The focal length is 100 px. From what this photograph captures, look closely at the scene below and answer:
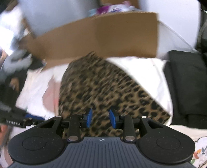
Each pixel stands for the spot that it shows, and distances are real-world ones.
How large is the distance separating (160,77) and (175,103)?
0.099 m

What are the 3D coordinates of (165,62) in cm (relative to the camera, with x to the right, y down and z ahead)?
(23.0, -8.5, 28.6)

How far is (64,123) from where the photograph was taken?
0.074 m

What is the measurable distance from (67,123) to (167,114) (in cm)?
20.6

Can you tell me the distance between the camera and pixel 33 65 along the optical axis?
0.543 metres

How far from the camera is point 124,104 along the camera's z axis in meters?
0.241

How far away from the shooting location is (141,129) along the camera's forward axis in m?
0.066

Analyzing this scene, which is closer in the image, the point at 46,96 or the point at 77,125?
the point at 77,125

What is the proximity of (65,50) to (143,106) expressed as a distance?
456 millimetres

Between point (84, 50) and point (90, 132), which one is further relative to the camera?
point (84, 50)

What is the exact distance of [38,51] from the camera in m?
0.512

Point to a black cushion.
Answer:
(186, 82)

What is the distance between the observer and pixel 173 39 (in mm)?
282

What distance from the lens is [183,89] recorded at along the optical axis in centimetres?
19.0

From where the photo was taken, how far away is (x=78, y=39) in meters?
0.398

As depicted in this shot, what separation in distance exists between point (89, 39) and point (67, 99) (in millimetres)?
271

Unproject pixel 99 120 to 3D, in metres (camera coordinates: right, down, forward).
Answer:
(-0.005, 0.085, 0.225)

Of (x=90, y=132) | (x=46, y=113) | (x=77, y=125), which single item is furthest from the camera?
(x=46, y=113)
